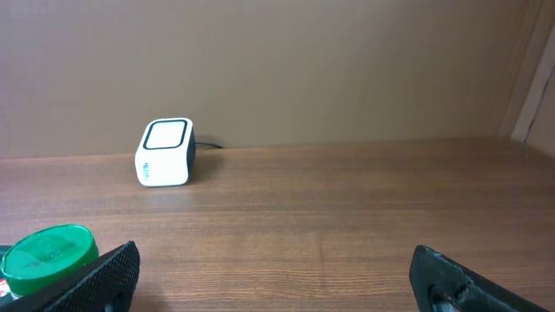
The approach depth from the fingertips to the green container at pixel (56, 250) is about 118 mm.
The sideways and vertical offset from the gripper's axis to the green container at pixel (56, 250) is 195 mm to the left and 109 mm down.
